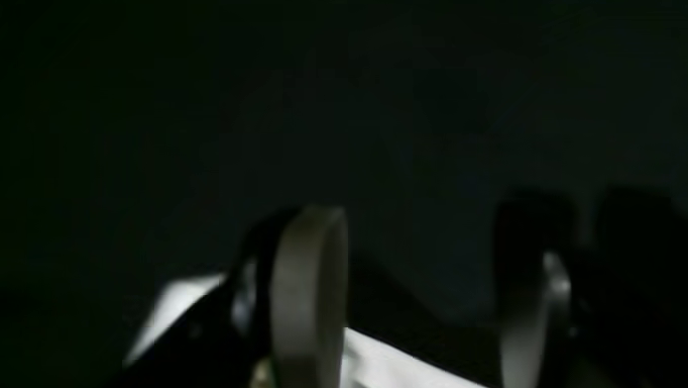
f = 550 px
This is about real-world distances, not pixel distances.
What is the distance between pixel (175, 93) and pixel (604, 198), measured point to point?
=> roughly 236 millimetres
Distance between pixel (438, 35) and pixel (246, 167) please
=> roughly 112 millimetres
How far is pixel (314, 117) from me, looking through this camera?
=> roughly 273 millimetres
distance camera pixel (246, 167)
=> roughly 284 millimetres
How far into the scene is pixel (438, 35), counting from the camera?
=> roughly 255 millimetres
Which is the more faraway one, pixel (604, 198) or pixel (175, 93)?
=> pixel (175, 93)
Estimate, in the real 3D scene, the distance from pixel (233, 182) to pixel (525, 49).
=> roughly 152 millimetres
